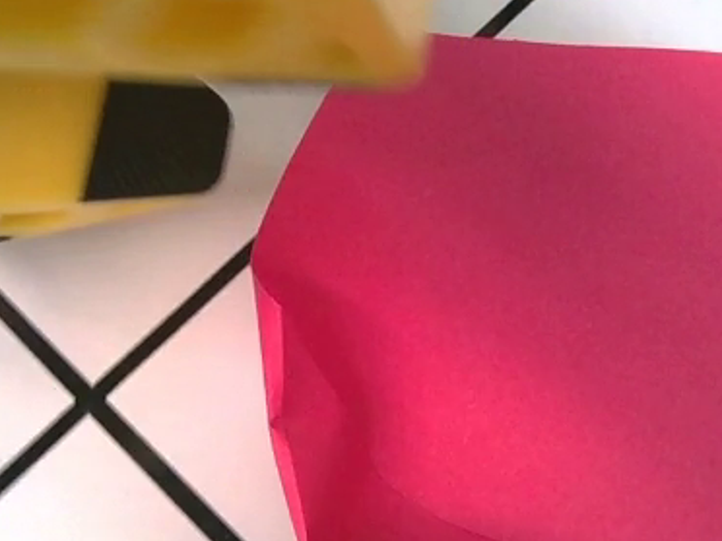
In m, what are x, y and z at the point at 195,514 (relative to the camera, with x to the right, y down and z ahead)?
(-0.028, 0.042, 0.126)

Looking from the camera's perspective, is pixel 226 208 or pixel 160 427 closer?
pixel 160 427

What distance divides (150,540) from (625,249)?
98mm

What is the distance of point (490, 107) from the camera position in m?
0.160

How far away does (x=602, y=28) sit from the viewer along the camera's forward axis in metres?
0.175

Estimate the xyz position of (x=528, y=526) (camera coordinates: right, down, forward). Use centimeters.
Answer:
(2.6, 4.0, 11.8)

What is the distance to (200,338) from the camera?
0.468ft

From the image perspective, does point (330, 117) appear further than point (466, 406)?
Yes

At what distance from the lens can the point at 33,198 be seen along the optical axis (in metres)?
0.102

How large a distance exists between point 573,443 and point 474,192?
51mm

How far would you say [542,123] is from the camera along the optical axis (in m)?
0.157

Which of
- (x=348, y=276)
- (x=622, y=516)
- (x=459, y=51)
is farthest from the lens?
(x=459, y=51)

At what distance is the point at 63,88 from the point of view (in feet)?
0.349

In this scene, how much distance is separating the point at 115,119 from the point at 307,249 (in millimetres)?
48

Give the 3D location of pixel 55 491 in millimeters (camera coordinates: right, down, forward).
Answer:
(-54, 39, 129)

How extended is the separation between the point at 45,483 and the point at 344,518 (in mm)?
54

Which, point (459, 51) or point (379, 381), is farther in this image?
point (459, 51)

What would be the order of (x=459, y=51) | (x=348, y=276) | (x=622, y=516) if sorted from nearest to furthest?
(x=622, y=516), (x=348, y=276), (x=459, y=51)

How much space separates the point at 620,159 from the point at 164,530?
108 millimetres

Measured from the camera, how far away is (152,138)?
0.113 m

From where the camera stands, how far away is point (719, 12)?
175 millimetres

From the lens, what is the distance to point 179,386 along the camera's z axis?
0.138 meters
